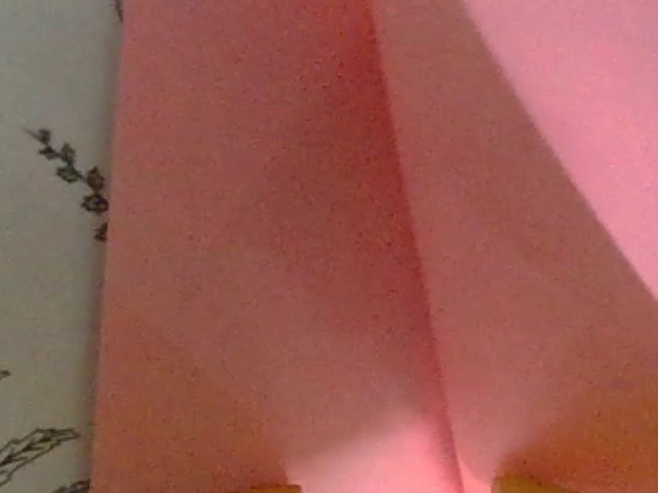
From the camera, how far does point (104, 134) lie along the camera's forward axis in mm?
69

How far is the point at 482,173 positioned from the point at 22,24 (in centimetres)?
5.4

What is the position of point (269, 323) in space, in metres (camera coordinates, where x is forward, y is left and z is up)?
(0.085, 0.006, -0.008)

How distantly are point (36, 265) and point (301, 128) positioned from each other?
0.028 meters

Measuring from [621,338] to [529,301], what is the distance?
1.5 centimetres

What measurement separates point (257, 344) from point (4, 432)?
26 mm

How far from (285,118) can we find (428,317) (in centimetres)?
3.4

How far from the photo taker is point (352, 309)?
9.1 centimetres

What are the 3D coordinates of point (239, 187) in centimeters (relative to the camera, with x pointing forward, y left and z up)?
(7.8, 0.9, 0.6)

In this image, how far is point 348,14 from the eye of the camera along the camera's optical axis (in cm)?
7.8

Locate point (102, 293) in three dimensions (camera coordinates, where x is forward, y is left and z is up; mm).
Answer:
(74, 21, -4)

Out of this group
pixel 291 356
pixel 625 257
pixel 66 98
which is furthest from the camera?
pixel 625 257

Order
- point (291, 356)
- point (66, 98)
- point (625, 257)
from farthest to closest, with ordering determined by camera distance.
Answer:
1. point (625, 257)
2. point (291, 356)
3. point (66, 98)

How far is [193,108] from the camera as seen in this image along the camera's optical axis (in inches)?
2.85

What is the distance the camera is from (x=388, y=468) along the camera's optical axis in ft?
0.336

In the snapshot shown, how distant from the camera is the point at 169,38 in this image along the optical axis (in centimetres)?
6.9

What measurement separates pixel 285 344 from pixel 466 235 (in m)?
0.027

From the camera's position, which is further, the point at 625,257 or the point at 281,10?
the point at 625,257

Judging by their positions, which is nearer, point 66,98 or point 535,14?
point 66,98

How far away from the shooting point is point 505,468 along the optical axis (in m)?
0.105

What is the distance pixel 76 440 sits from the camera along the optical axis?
0.252 feet

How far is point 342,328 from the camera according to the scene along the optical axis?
0.298ft

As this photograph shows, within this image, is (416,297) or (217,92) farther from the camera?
(416,297)
